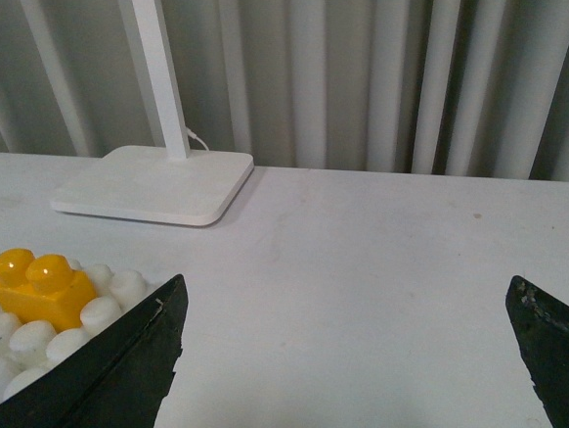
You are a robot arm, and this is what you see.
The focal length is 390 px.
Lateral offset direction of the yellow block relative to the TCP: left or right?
left
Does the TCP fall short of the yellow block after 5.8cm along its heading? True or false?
true
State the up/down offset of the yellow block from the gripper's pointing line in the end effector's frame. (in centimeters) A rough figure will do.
11cm down
